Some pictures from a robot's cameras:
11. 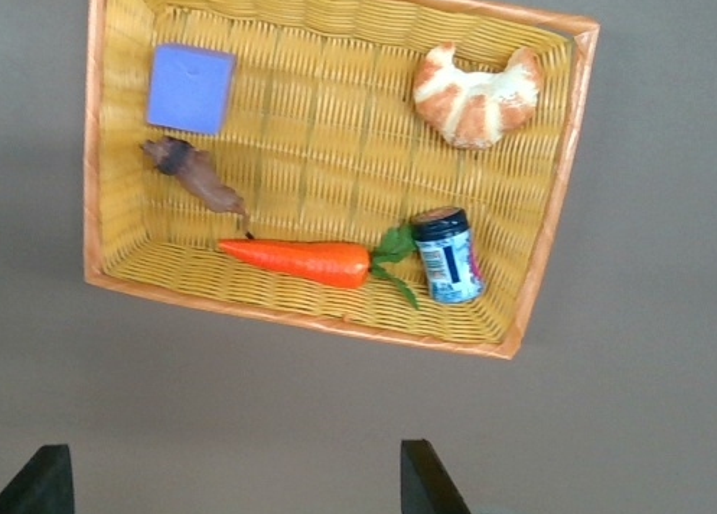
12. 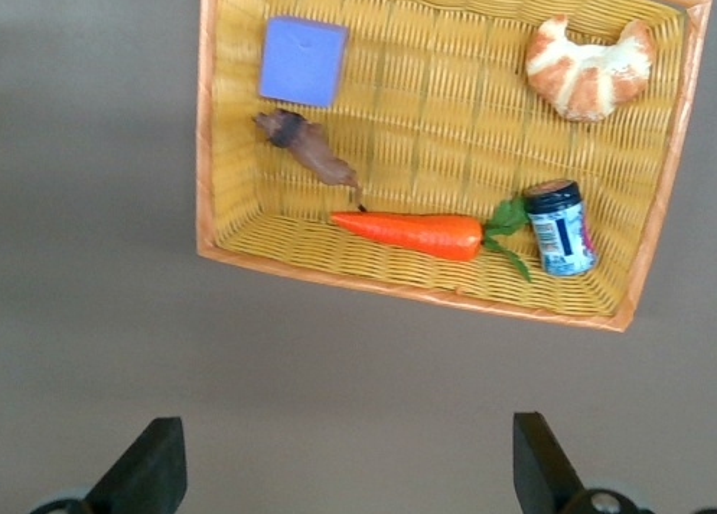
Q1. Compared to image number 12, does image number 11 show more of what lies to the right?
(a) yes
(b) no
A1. (a) yes

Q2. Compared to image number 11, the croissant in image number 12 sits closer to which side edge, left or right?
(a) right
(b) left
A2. (a) right

